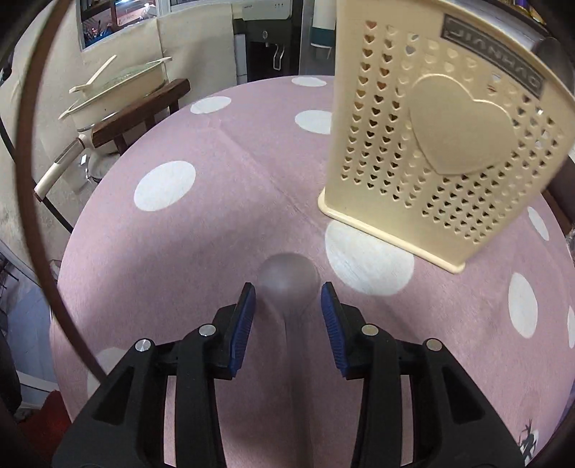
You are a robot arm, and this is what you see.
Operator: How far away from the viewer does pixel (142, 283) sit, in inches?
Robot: around 5.1 in
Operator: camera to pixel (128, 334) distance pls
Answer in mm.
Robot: around 106 mm
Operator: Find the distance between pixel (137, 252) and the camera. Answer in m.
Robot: around 0.143 m
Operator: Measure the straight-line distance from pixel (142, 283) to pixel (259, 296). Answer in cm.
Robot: around 8.5 cm
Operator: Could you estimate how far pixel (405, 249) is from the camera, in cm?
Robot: around 14.4 cm
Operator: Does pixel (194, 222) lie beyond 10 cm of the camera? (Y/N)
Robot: Y
